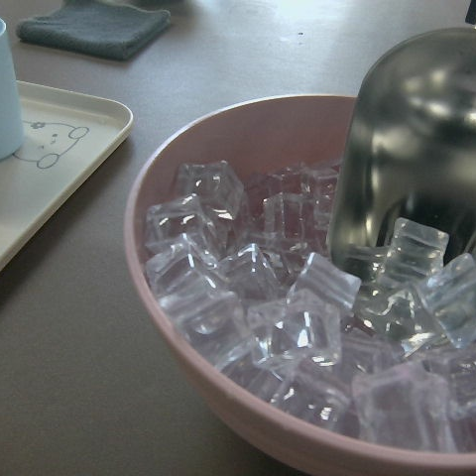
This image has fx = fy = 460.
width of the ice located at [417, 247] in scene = 2.3 cm.
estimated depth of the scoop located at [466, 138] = 20.3 cm.
